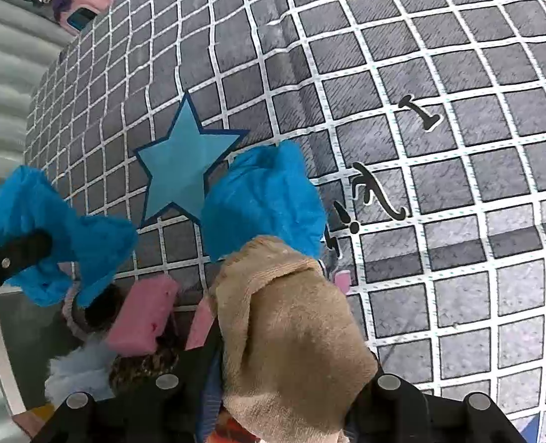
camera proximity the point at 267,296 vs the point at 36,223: the point at 267,296
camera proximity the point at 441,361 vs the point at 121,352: the point at 441,361
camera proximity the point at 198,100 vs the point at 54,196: the point at 54,196
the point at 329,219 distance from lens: 0.202 m
